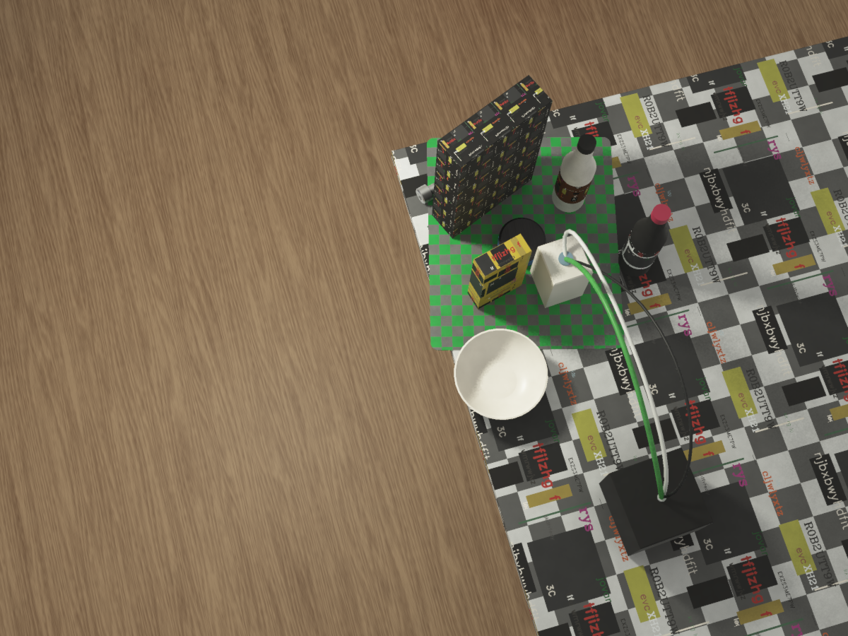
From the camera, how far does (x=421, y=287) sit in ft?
10.07

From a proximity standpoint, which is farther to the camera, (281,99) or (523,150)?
(281,99)

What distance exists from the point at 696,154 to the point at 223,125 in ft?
4.80

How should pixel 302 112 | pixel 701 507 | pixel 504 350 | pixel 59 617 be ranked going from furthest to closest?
pixel 302 112 → pixel 59 617 → pixel 504 350 → pixel 701 507

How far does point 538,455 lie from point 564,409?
0.10 m

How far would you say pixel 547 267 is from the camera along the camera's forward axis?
2.00 meters

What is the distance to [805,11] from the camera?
3342 millimetres

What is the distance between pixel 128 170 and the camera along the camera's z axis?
3.15 metres

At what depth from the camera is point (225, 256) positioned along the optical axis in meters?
3.08

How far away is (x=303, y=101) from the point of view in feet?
10.57

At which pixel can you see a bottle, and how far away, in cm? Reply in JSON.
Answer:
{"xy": [575, 175], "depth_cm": 202.3}

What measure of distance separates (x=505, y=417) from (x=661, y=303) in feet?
1.21

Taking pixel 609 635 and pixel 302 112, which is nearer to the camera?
pixel 609 635

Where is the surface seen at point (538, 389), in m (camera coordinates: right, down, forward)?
(0.198, 0.123, 2.031)

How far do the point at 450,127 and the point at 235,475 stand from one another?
109.8 centimetres

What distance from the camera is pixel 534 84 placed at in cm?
189.4

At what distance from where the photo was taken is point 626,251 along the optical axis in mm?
2067

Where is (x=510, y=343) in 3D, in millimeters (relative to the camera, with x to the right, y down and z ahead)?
(152, 44, 2061)
